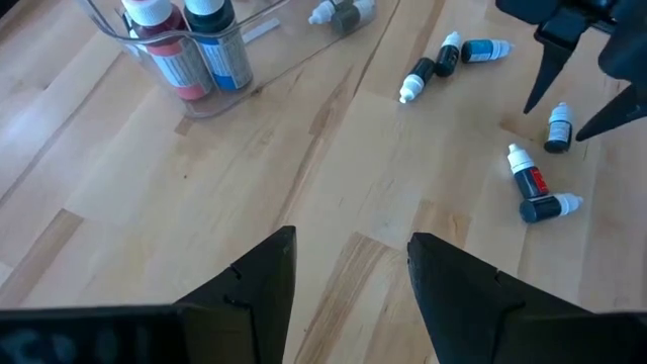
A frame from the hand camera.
> Which way must the camera pan, left or right, for the red-labelled bottle located at (156,15) to leave the frame without ever passing the middle?
Right.
> Suppose someone rolled the dark bottle located at (529,178) directly at the red-labelled bottle located at (156,15). Would it head toward the right or left of the photo?
Left.
> Looking at the front of a transparency of this image, is the blue-capped bottle located at (209,14) on the right or left of the dark bottle located at (529,178)?
Left.
> If a horizontal line sweeps down the photo from its top edge, which would it touch first, the dark bottle located at (529,178) or the blue-capped bottle located at (209,14)?
The blue-capped bottle.
